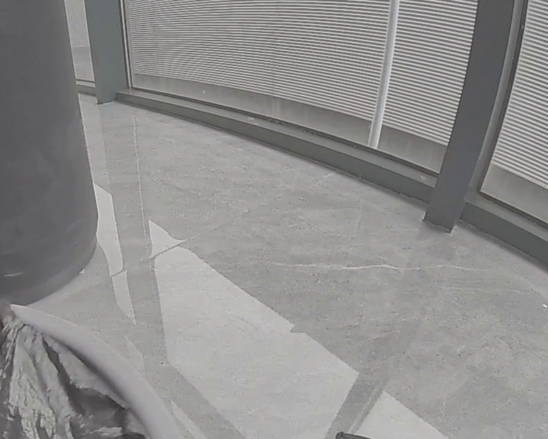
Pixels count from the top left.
how far point (198, 229) from point (224, 123)
[centimetres] Digits only. -> 58.1
Could you check which is nearer to the camera, point (316, 192) or point (362, 271)? -> point (362, 271)
I'd like the distance from the camera to point (169, 242). [centimetres] Digits only. -> 53.1
How far into the scene is point (224, 123), counting from the camera in centimetres? Digits only. -> 106.7
Is it the case that point (198, 229) lies farther from the camera than point (211, 121)? True or false? -> false
How far back from the lens is point (381, 347) in centimetres? Digits only. -> 40.0
Estimate the real-world distance between point (169, 242) and point (381, 347). [centimetres] Digits only. -> 33.3
Please compute the straight-line distance between point (316, 192) and point (362, 271). [centimetres] Digits only. -> 26.2
